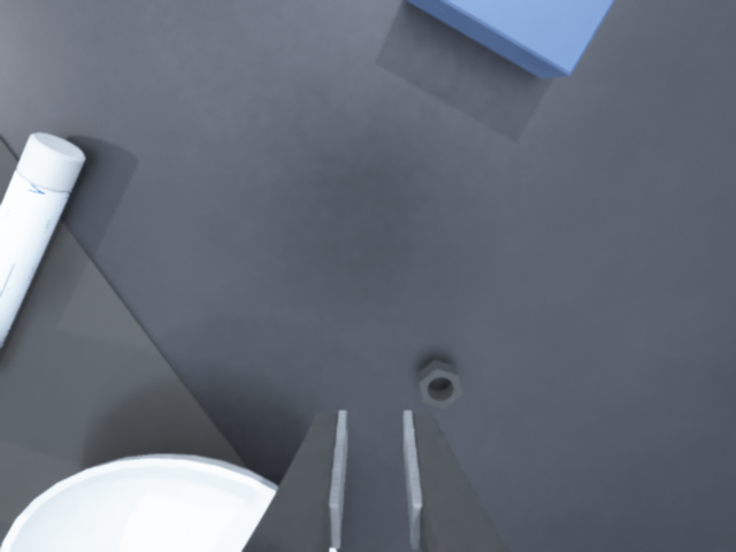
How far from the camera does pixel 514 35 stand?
0.17 meters

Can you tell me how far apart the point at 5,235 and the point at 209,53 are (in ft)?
0.32

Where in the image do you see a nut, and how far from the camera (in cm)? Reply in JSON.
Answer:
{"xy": [442, 395], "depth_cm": 23.7}

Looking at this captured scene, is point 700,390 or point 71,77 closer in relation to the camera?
point 71,77

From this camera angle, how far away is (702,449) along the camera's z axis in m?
0.25

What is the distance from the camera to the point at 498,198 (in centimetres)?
21.6

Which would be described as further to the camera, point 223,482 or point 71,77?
point 223,482

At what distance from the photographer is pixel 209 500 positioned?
25.2 cm

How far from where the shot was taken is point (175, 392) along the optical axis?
0.24 metres

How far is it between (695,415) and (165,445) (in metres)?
0.23

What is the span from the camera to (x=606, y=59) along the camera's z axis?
0.20 m

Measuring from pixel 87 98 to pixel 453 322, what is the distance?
160 mm

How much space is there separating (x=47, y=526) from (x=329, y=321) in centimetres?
14.4

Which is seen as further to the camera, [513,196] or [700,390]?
[700,390]

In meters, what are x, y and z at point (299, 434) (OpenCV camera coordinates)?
(-0.030, 0.068, 0.247)

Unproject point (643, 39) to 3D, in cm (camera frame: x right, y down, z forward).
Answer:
(9.6, -8.2, 19.9)

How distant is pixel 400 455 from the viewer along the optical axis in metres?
0.25

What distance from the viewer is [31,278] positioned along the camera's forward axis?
0.22 m
